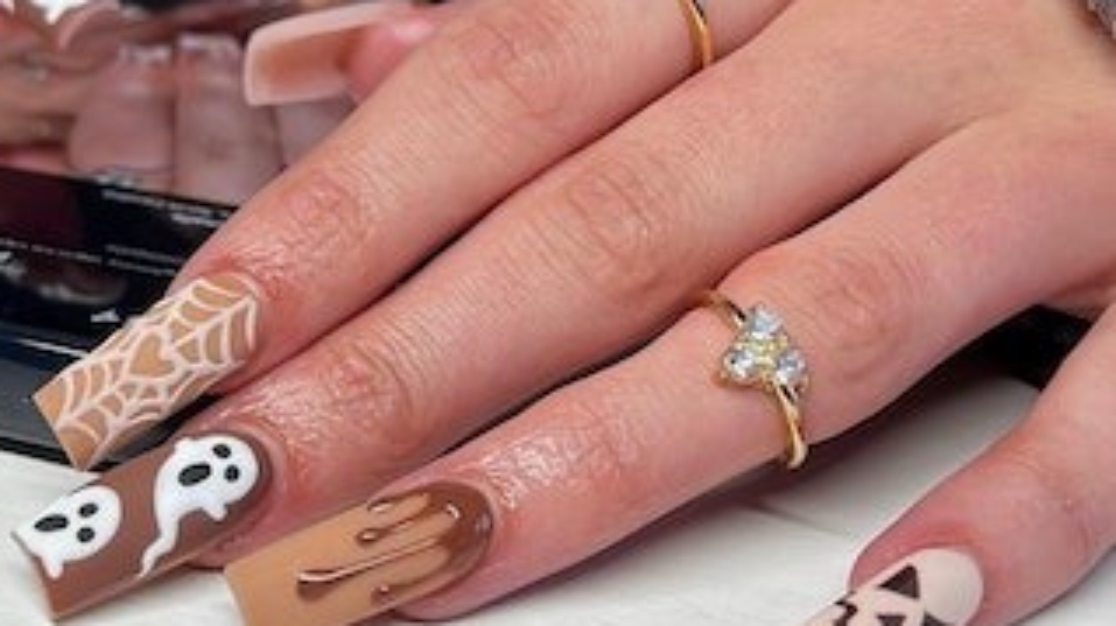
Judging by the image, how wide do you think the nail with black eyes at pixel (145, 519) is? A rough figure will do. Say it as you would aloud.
One centimetre

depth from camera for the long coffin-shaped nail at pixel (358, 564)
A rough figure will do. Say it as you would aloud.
Thirty-four centimetres

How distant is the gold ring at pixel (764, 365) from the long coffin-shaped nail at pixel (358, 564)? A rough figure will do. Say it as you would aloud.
Four centimetres

